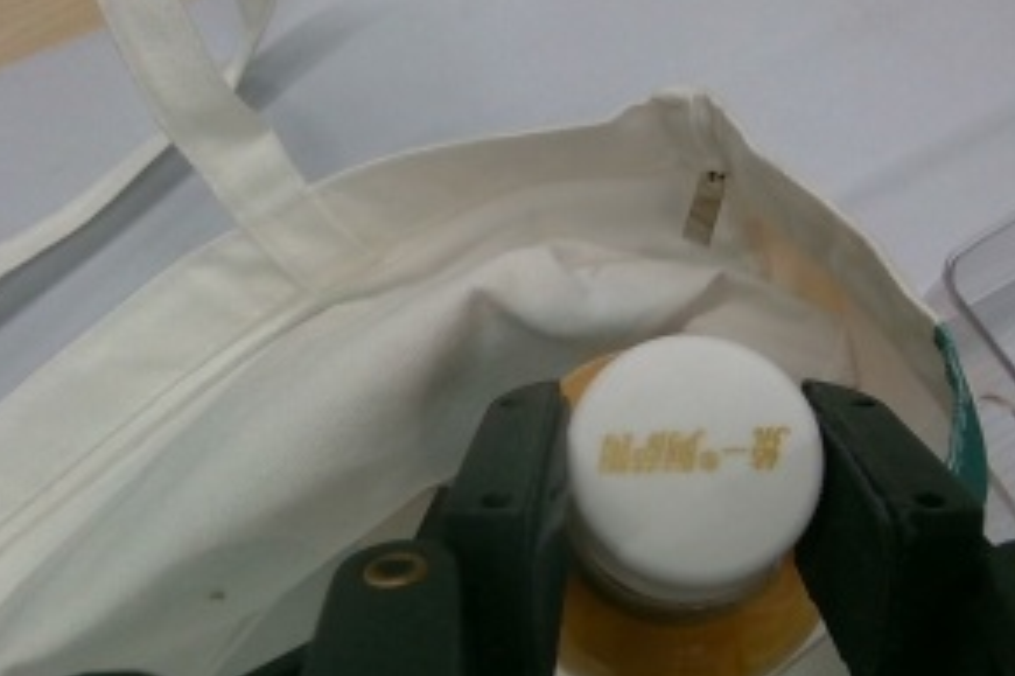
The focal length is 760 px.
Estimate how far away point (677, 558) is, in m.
0.088
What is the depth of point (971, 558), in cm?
7.5
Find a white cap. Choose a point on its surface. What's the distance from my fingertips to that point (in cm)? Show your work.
Where the fingertips would meet: at (674, 446), depth ≈ 11.4 cm
White cap: at (694, 436), depth ≈ 9.1 cm
Ahead = object depth − fingertip depth = 9.1 − 11.4 = -2.3 cm
Right of the fingertips ≈ 0.1 cm
Down from the fingertips ≈ -0.3 cm
Total distance = √(ahead² + right² + down²) = √((-2.3)² + 0.1² + (-0.3)²) = 2.3 cm
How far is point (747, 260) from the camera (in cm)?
20.5
